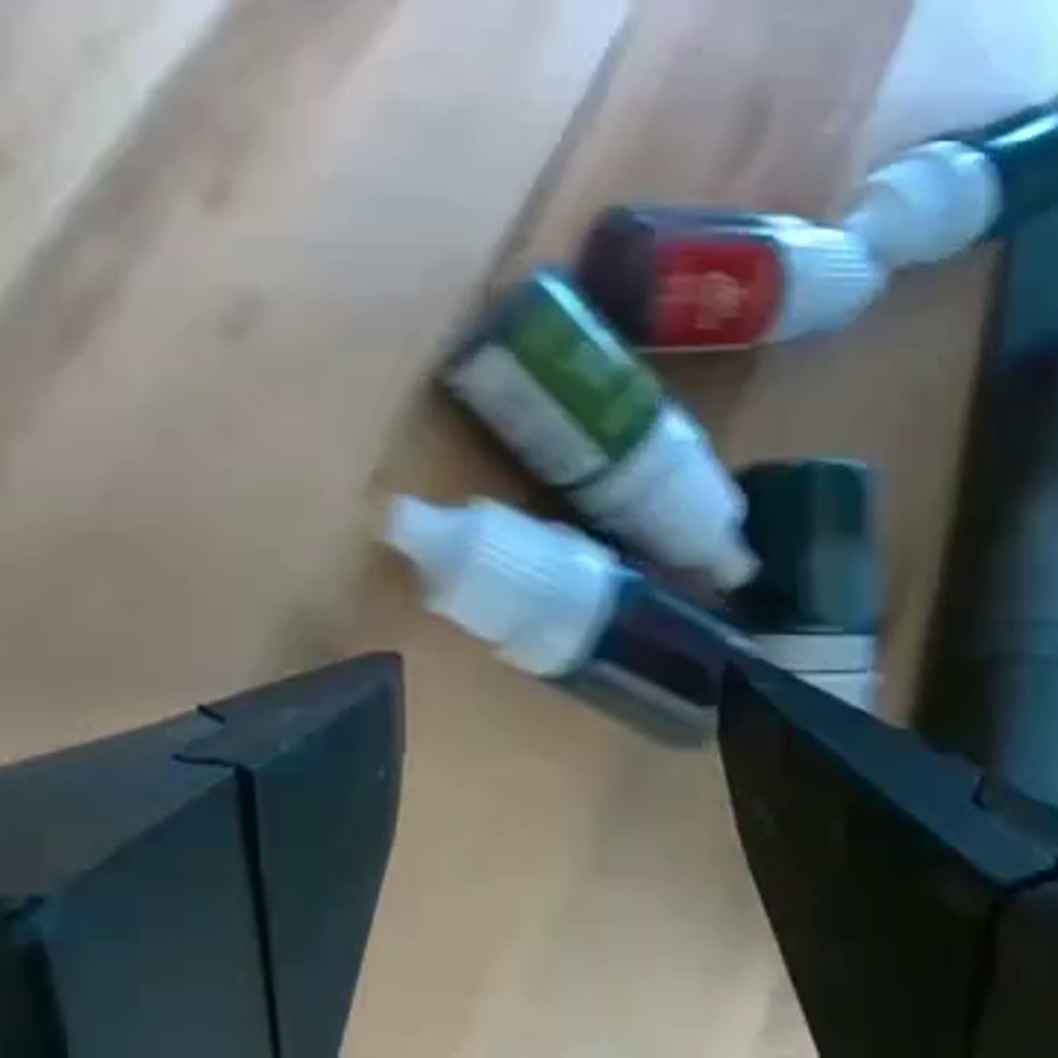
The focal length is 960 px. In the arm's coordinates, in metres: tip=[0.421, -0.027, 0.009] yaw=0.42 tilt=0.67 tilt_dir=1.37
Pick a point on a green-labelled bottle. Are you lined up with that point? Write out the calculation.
Green-labelled bottle: at (592, 412)
Going straight down, the gripper lands at: (566, 689)
Gap right in the picture ≈ 0.001 m
Gap up in the picture ≈ 0.032 m
Picture right, in the arm's axes = (cos(yaw), sin(yaw)) = (cos(0.42), sin(0.42)) = (0.913, 0.408)
Picture up, in the arm's axes = (-sin(yaw), cos(yaw)) = (-0.408, 0.913)
Move = gap right × picture right + gap up × picture up = 0.001 × (0.913, 0.408) + 0.032 × (-0.408, 0.913) = (-0.012, 0.030) m
Target = tip + move = (0.421, -0.027) + (-0.012, 0.030) = (0.409, 0.003) m
Length of the move = √((-0.012)² + 0.030²) = 0.032 m
Lined up (within 0.02 m)? 0.032 ≥ 0.02, so no
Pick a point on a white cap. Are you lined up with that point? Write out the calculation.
White cap: at (553, 601)
Going straight down, the gripper lands at: (566, 689)
Gap right in the picture ≈ -0.003 m
Gap up in the picture ≈ 0.010 m
Picture right, in the arm's axes = (cos(yaw), sin(yaw)) = (cos(0.42), sin(0.42)) = (0.913, 0.408)
Picture up, in the arm's axes = (-sin(yaw), cos(yaw)) = (-0.408, 0.913)
Move = gap right × picture right + gap up × picture up = -0.003 × (0.913, 0.408) + 0.010 × (-0.408, 0.913) = (-0.007, 0.008) m
Target = tip + move = (0.421, -0.027) + (-0.007, 0.008) = (0.414, -0.019) m
Length of the move = √((-0.007)² + 0.008²) = 0.011 m
Lined up (within 0.02 m)? 0.011 < 0.02, so yes
